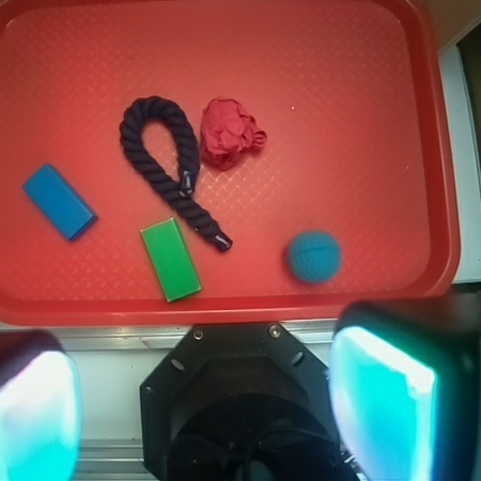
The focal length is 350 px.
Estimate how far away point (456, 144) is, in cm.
30.1
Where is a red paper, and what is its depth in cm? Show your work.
Pixel: (230, 133)
Opposite edges: (200, 152), (250, 114)
Size in pixels = sqrt((250 - 200)**2 + (152 - 114)**2) = 63 px
Actual size ~ 5.1 cm
Distance from the camera = focal length * actual size / size in pixels = 350 * 5.1 / 63 = 28.3 cm
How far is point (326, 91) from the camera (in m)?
0.299
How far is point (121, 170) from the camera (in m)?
0.294
